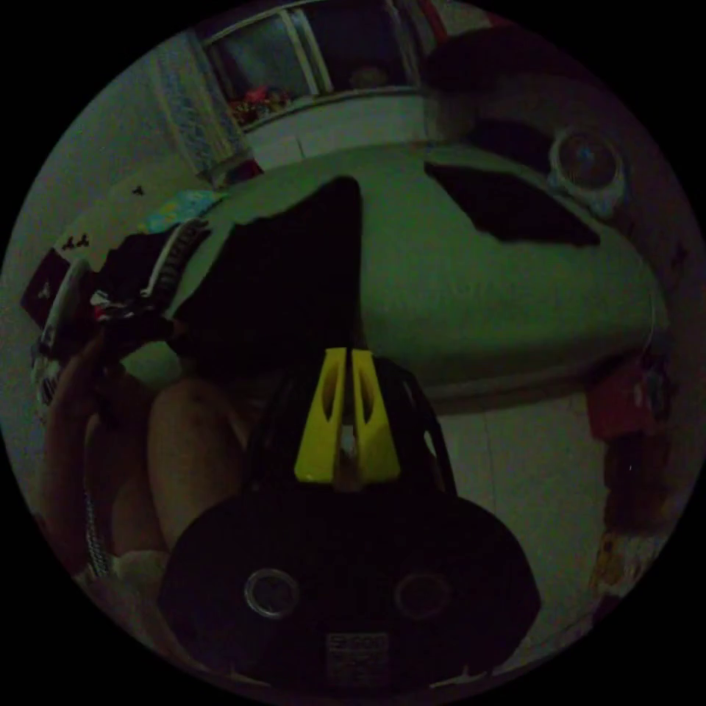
| the surface at (498,434) distance to camera | 621 millimeters |
| the surface at (431,300) distance to camera | 247 millimeters |
| the surface at (373,272) distance to camera | 276 millimeters |
| the surface at (429,328) distance to camera | 249 millimeters |
| the surface at (368,319) distance to camera | 260 millimeters |
| the surface at (410,284) distance to camera | 256 millimeters |
| the surface at (529,322) depth (from camera) | 219 millimeters |
